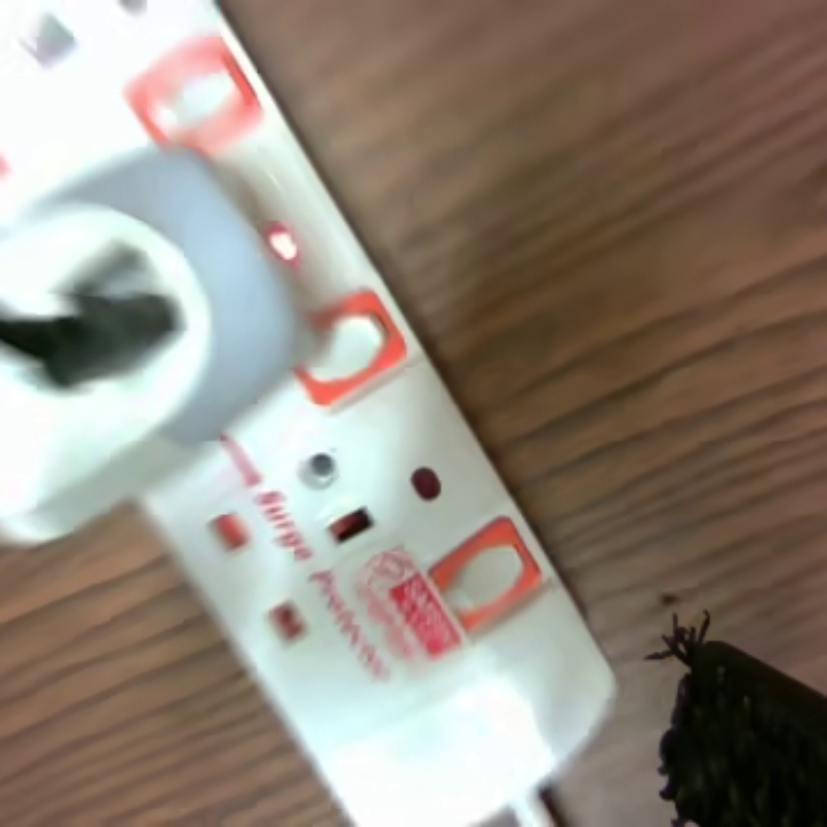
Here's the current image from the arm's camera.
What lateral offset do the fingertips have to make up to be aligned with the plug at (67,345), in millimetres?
31 millimetres to the left
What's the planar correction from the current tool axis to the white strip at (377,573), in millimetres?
11 millimetres to the right, 21 millimetres down
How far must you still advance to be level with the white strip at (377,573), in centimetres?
approximately 5.1 centimetres
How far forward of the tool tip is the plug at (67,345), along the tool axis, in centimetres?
approximately 1.4 centimetres
